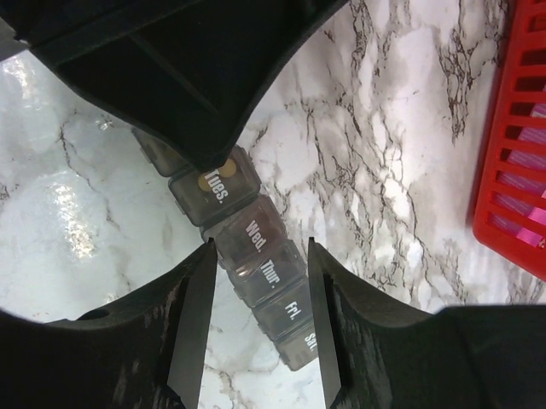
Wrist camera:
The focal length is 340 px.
[request] As seen in the photo, which lies farther from the camera: pixel 168,33 or pixel 351,70?
[reply] It's pixel 351,70.
[request] what is distance of pixel 241,359 to the camera
[reply] Roughly 220 mm from the viewpoint.
[request] For this image, determine the depth of pixel 264,135.
[reply] 183 mm or so.
[request] How far does pixel 168,33 sit from pixel 346,262?
[reply] Around 178 mm, point to point.
[request] What's the depth to pixel 368,251?
[reply] Estimated at 228 mm.
